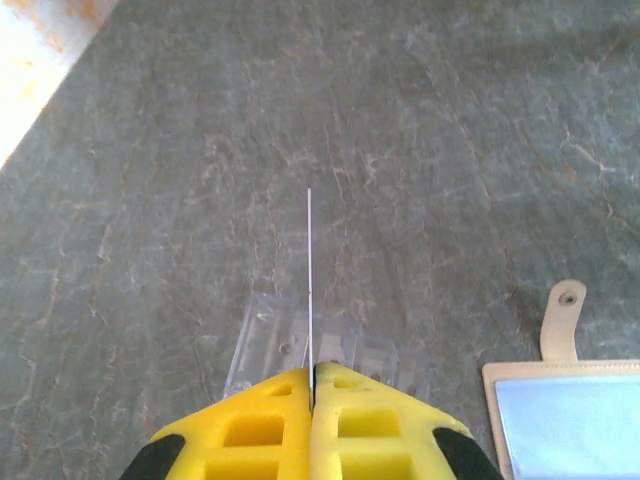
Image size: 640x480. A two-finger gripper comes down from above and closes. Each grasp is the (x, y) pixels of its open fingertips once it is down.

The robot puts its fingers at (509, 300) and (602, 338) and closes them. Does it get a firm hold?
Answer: Yes

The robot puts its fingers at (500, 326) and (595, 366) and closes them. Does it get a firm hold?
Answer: No

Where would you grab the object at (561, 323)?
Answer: [[522, 320], [590, 319]]

